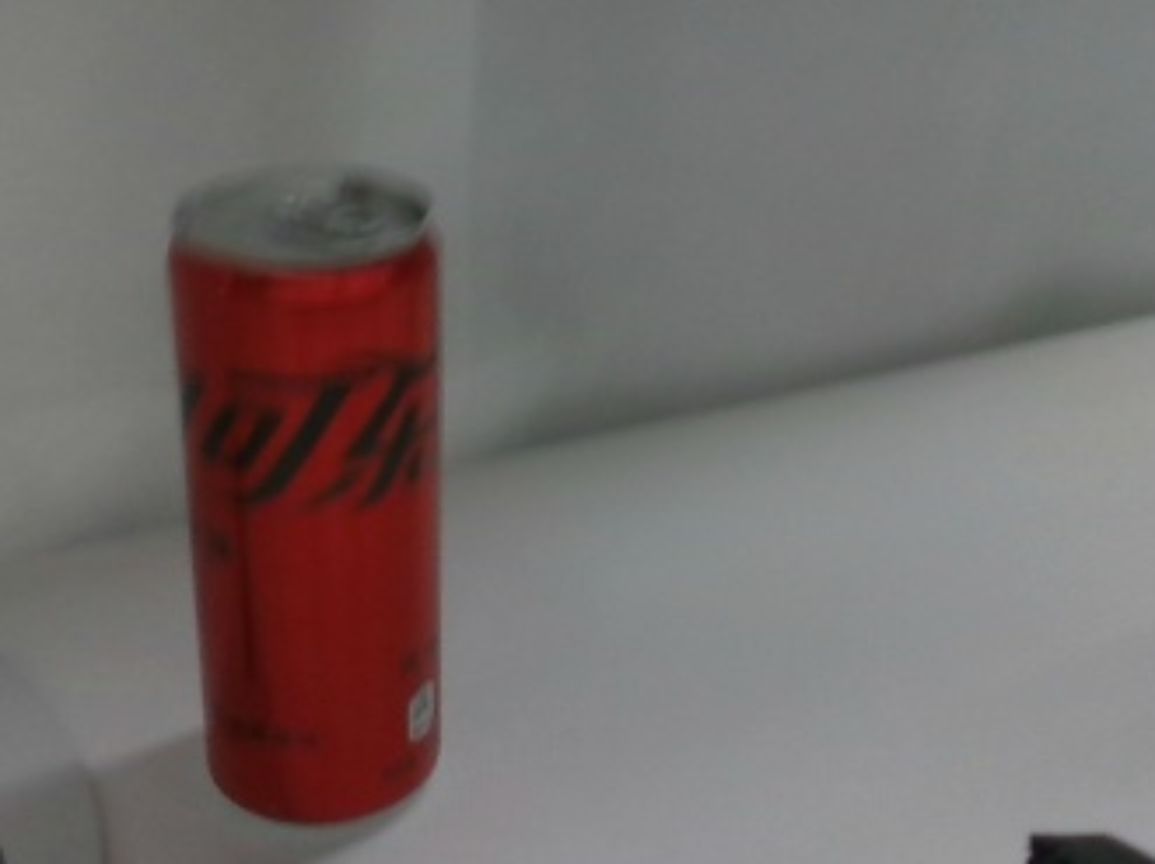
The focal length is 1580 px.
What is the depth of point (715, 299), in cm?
52.9
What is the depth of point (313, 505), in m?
0.31
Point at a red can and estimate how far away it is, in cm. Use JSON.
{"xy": [302, 260], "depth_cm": 28.7}
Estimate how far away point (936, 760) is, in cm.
36.7
